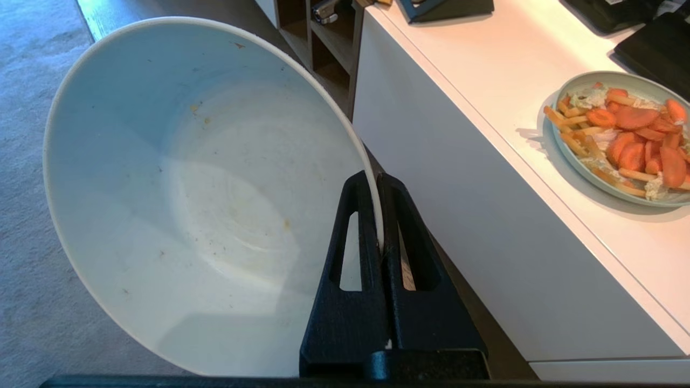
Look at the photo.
<question>Estimate the distance from the camera to point <442, 172>.
A) 22 inches
B) 10 inches
C) 5 inches</question>
<answer>A</answer>
<question>Would point <506, 202> be farther from the viewpoint than point <605, 264>?
A) No
B) Yes</question>
<answer>B</answer>
<question>Estimate the extra distance from the camera to point <368, 77> compared with point <449, 63>.
A) 4 inches
B) 5 inches</question>
<answer>B</answer>
